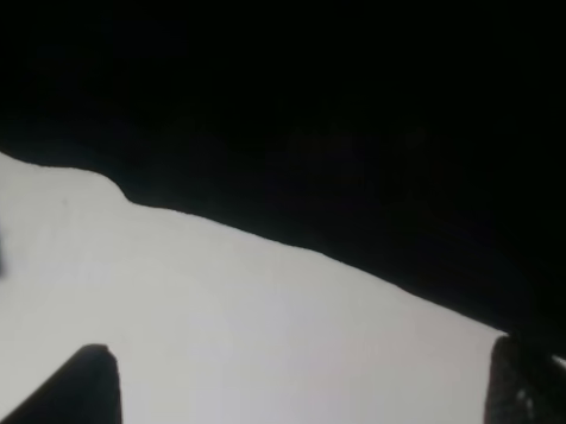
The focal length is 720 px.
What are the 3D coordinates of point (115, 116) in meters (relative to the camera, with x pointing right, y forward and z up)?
(-0.041, 0.177, 0.024)

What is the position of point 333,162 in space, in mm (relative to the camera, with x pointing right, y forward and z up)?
(12, 177, 12)

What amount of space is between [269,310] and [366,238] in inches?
1.39

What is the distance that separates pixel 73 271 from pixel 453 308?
10.4 cm

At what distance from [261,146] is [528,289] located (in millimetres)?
78

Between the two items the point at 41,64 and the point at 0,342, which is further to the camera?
the point at 0,342

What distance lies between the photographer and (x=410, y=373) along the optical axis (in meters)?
0.205

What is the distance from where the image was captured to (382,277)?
191mm

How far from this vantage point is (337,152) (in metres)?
0.176

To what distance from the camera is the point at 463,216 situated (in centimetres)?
18.0

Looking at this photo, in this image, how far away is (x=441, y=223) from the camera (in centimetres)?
18.2

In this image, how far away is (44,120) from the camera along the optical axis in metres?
0.180

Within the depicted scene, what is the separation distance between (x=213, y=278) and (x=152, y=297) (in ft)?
0.063

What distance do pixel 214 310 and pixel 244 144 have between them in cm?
5.2

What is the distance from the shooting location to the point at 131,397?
0.221m

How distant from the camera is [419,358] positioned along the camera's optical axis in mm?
202

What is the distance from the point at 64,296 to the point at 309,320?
70mm

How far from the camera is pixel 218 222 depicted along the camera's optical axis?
0.189m

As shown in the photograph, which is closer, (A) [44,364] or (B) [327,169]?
(B) [327,169]

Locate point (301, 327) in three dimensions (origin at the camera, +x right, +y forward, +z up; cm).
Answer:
(0.5, 20.1, -3.2)

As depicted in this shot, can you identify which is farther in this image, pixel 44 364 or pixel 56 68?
pixel 44 364
